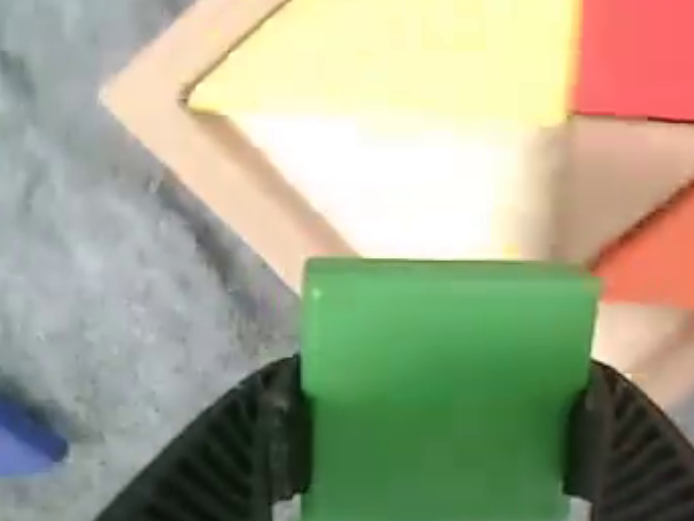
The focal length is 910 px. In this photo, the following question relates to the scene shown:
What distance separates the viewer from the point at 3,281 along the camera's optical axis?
0.19m

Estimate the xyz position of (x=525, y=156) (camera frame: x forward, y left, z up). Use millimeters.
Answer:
(177, -35, 20)

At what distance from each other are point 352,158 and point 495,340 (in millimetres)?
74

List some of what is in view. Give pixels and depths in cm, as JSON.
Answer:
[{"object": "yellow triangle", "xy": [436, 3], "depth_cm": 16.0}, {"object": "green square", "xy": [444, 346], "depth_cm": 11.3}]

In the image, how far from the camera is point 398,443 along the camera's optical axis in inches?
4.63

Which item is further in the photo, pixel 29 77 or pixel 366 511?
pixel 29 77

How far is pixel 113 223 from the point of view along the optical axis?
18.5cm

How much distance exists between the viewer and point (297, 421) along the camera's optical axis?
11.5 centimetres

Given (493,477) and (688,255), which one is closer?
(493,477)

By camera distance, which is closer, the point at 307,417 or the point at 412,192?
the point at 307,417

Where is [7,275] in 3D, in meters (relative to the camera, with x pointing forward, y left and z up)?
(0.189, 0.066, -0.003)

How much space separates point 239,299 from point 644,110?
88 millimetres

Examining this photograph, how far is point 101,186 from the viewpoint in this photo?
182 mm

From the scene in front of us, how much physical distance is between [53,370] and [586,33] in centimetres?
12.5

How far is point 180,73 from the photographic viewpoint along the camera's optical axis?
0.17 meters

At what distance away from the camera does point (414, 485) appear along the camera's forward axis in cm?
11.9

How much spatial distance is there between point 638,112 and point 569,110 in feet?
0.04

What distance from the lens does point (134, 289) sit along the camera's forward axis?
0.620ft
